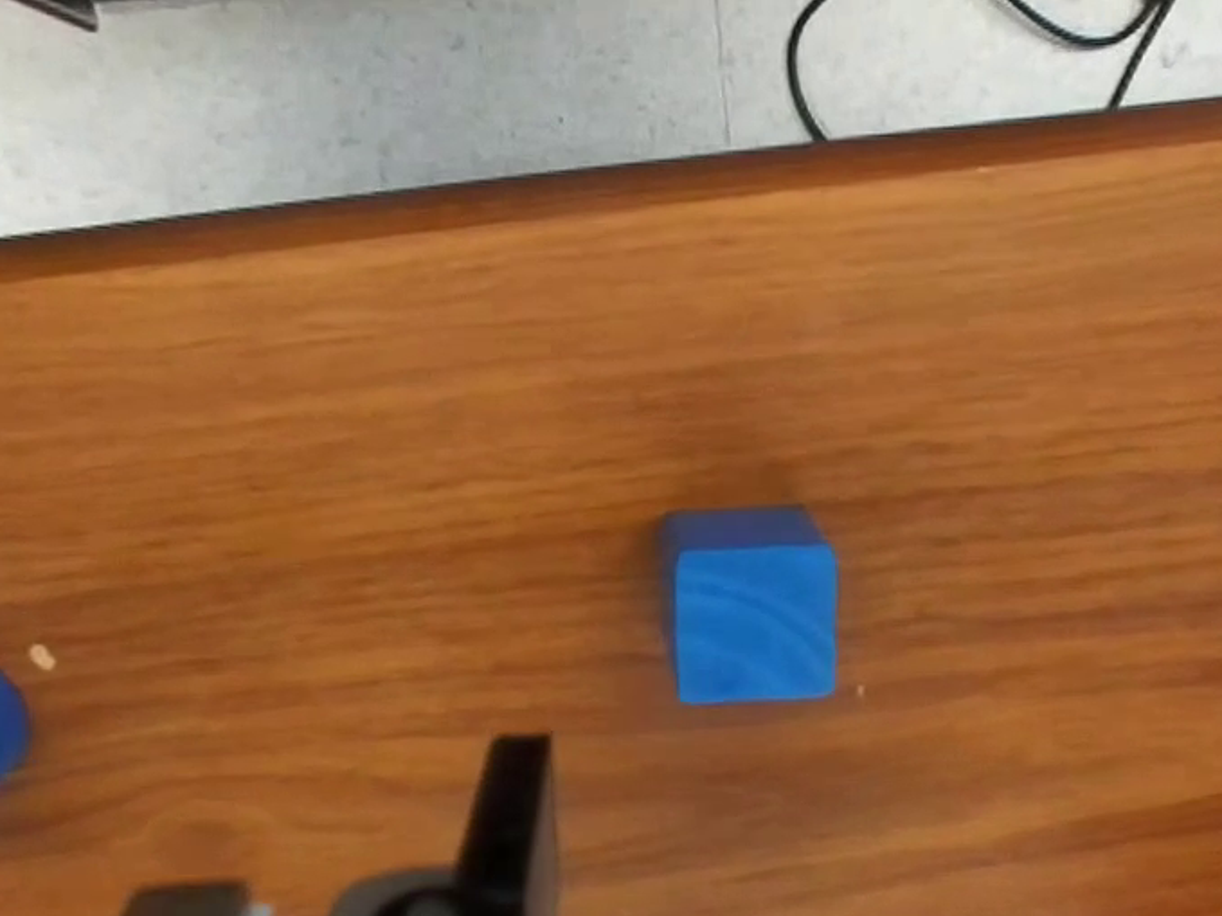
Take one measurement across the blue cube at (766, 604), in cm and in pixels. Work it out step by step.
Actual size ~ 3.0 cm
Edge pixels: (664, 609), (835, 601)
Size in the image = sqrt((835 - 664)**2 + (609 - 601)**2) = 171 px
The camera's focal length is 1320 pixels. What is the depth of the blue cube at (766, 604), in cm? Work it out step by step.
Depth = focal length * actual size / size in the image = 1320 * 3.0 / 171 = 23.2 cm
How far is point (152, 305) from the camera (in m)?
0.244
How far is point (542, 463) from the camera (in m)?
0.261
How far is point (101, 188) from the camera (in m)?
0.906
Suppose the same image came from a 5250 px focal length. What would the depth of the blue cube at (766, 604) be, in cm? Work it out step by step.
Depth = focal length * actual size / size in the image = 5250 * 3.0 / 171 = 92.1 cm
